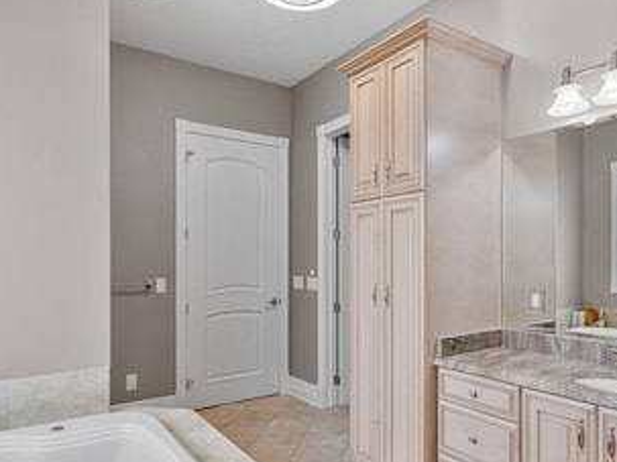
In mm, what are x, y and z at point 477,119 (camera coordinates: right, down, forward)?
(830, -523, 2314)

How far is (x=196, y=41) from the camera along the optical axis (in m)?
3.51

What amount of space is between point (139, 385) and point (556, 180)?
3049 mm

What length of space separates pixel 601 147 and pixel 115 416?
2.31 metres

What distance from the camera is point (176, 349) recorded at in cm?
359

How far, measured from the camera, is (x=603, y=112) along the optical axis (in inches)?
77.8

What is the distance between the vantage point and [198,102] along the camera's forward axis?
3857 millimetres

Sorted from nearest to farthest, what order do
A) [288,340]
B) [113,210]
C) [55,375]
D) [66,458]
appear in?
1. [66,458]
2. [55,375]
3. [113,210]
4. [288,340]

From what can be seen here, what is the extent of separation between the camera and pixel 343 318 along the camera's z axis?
3.76 metres

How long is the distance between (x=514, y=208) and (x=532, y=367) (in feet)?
2.76

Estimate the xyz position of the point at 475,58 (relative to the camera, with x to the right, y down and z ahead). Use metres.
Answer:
(0.82, -0.82, 2.35)

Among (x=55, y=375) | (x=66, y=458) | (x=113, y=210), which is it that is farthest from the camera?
(x=113, y=210)

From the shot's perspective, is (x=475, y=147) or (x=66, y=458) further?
(x=475, y=147)

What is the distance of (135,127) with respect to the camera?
3.58 meters

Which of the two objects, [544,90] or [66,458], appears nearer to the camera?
[66,458]

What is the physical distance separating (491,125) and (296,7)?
1198 mm

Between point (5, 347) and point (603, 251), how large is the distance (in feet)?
8.28

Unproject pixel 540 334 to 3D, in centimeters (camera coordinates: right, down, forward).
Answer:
(110, 50, 212)

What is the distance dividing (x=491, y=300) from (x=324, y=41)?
7.10 feet

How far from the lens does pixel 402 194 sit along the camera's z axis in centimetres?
225

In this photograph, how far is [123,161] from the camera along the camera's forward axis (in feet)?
11.5

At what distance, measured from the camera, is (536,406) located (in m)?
1.66

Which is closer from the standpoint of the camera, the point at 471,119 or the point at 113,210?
the point at 471,119
